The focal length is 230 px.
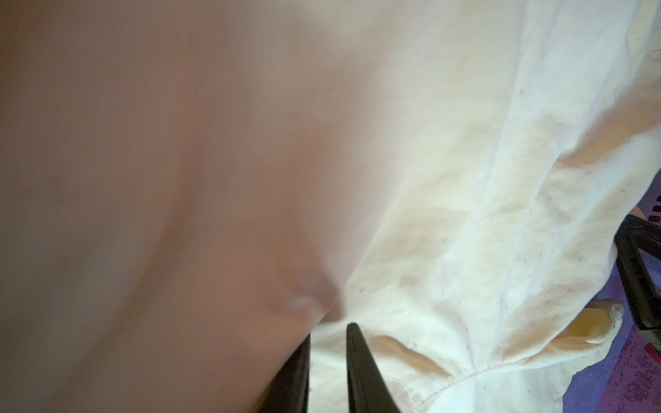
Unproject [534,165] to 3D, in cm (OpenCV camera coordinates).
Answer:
(10.8, -1.9, 12.1)

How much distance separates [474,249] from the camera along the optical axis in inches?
4.83

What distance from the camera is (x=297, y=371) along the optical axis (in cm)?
7.0

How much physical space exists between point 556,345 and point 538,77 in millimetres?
175

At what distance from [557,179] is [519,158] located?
0.042 metres

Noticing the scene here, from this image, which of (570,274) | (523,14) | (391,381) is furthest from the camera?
(570,274)

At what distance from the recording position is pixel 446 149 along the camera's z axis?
0.317ft

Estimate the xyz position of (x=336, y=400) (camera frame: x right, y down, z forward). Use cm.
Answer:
(0.4, 8.8, 11.1)

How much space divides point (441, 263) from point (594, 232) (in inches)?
4.87

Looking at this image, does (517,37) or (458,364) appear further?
(458,364)

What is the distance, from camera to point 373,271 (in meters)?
0.101

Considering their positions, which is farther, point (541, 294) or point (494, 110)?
point (541, 294)

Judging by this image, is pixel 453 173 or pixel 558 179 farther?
pixel 558 179

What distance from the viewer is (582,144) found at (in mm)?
135

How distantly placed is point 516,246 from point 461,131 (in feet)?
0.257

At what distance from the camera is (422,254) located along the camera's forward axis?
4.07 inches

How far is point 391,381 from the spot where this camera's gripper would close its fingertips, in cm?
5.5

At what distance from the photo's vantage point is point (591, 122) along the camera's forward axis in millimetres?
132

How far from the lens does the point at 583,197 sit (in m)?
0.137

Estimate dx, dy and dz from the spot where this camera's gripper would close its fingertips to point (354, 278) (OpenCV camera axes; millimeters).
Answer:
(12, -22, 5)

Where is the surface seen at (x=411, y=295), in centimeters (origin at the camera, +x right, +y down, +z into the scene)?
(3.9, 3.9, 10.8)

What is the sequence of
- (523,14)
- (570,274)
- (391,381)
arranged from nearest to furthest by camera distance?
1. (523,14)
2. (391,381)
3. (570,274)

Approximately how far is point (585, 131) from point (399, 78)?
0.430 ft

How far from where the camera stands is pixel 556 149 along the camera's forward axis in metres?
0.124

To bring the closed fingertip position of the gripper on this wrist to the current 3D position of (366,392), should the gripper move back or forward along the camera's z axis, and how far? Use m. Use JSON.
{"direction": "back", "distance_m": 0.032}

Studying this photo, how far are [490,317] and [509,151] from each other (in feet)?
0.292

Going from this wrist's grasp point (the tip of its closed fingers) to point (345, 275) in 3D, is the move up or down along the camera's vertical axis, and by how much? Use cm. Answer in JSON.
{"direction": "up", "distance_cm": 2.3}
